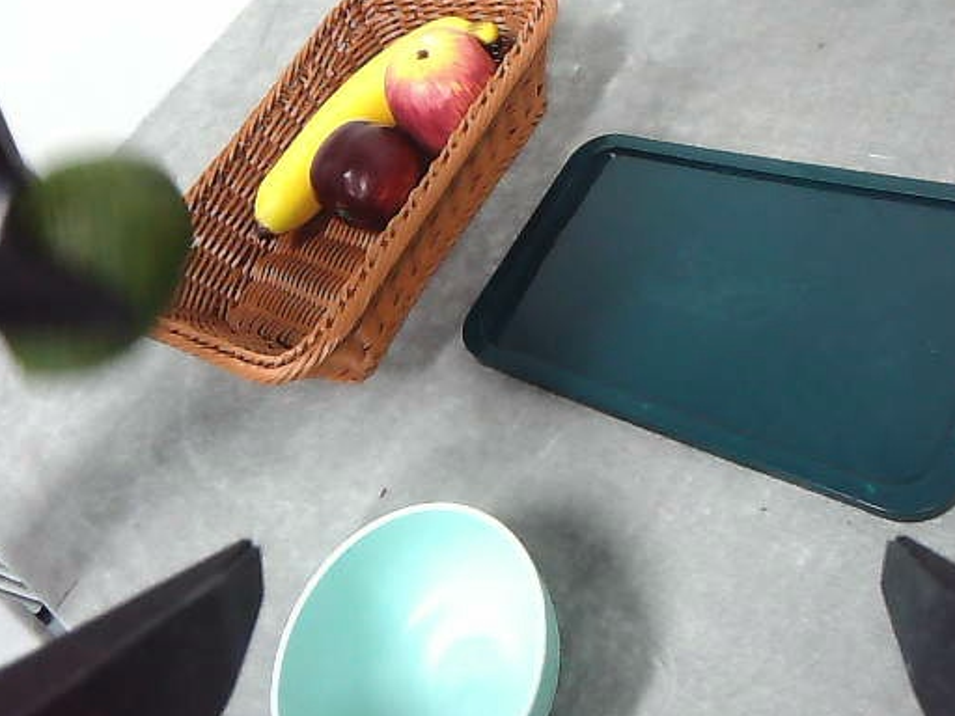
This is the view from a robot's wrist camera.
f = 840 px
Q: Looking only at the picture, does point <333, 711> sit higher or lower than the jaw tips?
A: lower
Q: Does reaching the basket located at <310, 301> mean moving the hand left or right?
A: left
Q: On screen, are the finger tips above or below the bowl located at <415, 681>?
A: above
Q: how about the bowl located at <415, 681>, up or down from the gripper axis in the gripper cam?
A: down
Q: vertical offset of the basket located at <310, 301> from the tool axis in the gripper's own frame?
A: 3.2 inches down
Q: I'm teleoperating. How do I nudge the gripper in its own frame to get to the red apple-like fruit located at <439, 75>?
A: 3.0 inches left; 2.0 inches up; 16.2 inches forward
